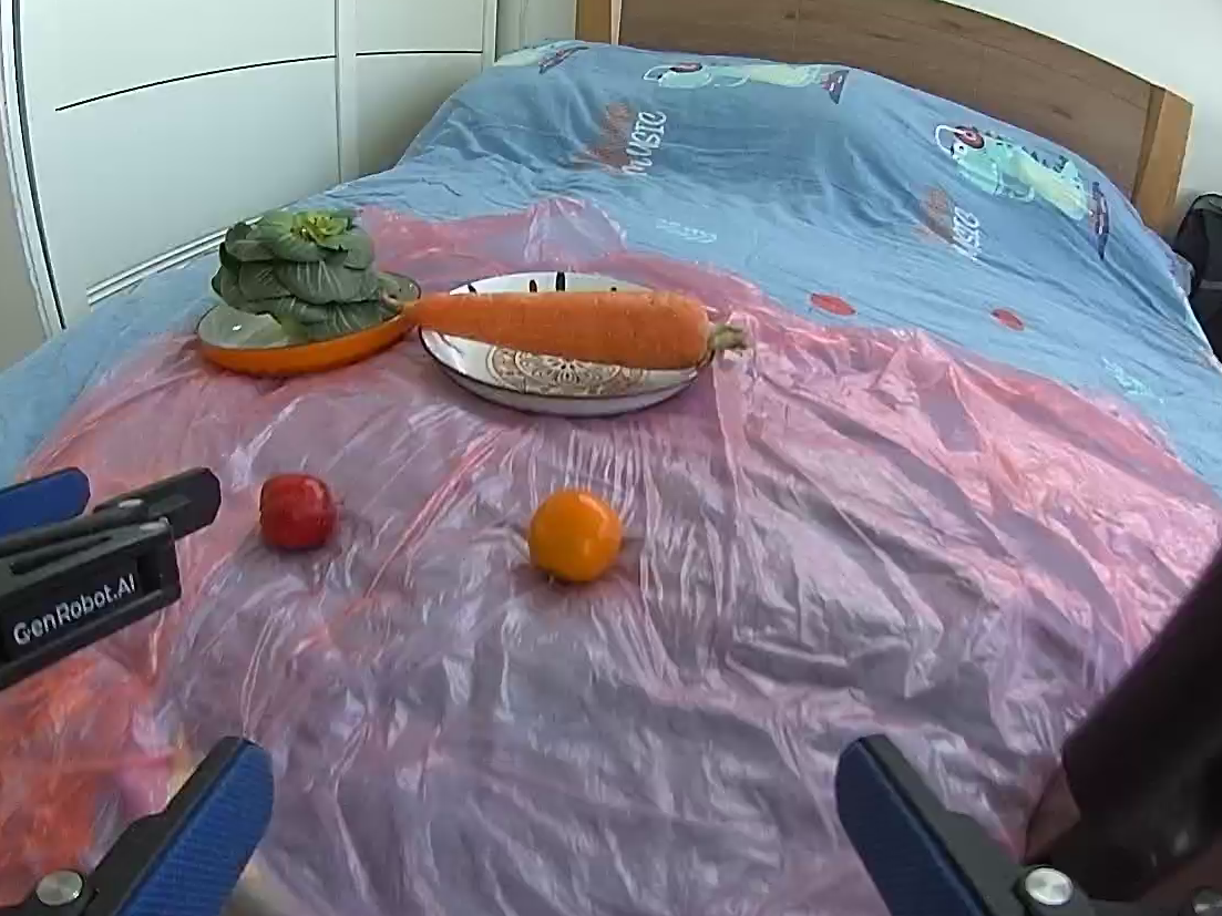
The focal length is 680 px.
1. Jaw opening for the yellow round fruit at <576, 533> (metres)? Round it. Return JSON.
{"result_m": 0.04}
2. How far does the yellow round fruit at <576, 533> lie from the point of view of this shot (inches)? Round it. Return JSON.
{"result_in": 11}
